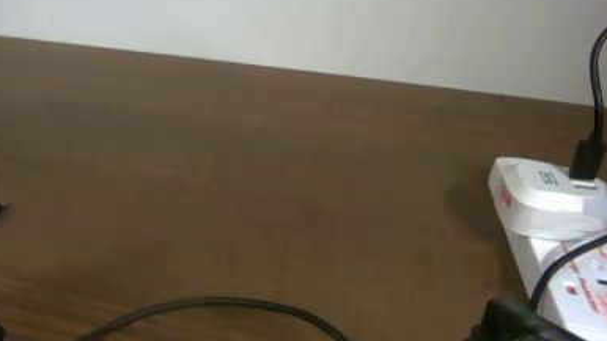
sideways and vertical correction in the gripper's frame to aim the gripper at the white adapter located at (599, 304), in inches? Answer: 8 in right, 5 in down.
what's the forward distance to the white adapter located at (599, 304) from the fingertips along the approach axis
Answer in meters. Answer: 0.15 m.
